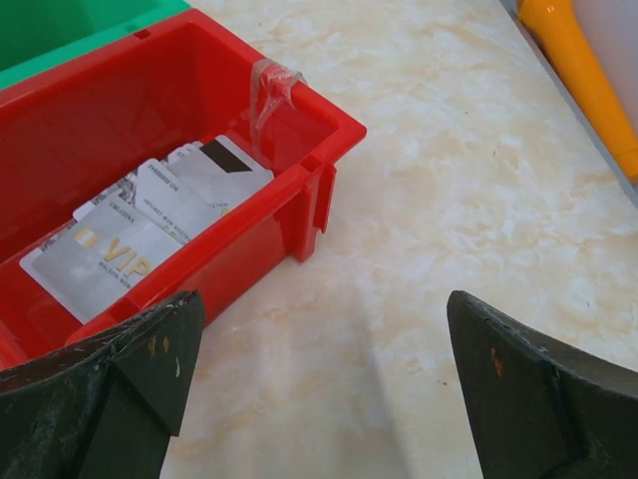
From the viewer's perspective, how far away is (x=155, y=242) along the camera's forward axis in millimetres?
226

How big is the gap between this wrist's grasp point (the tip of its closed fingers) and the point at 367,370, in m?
0.082

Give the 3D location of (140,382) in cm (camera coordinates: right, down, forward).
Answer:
(-4.2, 3.4, 10.2)

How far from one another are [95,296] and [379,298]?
14.3 cm

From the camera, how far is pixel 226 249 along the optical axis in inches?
6.56

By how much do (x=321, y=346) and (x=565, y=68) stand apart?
1.157 ft

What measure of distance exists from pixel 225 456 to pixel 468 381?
11.8 cm

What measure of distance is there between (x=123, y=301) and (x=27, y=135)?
10.7cm

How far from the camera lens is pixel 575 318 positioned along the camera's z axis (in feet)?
0.775

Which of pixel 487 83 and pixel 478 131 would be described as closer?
pixel 478 131

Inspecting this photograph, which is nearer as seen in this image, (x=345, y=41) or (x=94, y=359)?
(x=94, y=359)

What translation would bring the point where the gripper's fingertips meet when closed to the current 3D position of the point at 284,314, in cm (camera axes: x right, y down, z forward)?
(-1.9, 1.8, 7.7)

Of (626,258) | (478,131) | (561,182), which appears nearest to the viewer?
(626,258)

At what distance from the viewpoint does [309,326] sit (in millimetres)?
224

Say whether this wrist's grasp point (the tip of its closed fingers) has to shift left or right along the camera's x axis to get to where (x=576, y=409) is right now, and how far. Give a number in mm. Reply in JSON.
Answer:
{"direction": "right", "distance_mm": 42}

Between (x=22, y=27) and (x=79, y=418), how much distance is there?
0.295m

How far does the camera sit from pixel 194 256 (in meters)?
0.159

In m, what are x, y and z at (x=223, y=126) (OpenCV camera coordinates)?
(-0.057, -0.068, 0.260)

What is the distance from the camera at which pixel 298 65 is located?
0.335 meters

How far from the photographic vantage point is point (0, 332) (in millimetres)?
161

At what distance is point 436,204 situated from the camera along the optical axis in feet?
0.895

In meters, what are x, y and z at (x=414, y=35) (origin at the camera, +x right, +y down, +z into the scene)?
(0.083, -0.177, 0.370)

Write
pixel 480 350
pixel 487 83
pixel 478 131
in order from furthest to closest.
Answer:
pixel 487 83 > pixel 478 131 > pixel 480 350

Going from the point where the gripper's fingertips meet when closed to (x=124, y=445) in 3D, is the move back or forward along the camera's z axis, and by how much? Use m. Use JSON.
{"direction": "back", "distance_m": 0.054}

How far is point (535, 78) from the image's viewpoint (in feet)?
1.155

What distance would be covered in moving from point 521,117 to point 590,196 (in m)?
0.080

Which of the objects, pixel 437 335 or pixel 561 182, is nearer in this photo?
pixel 437 335
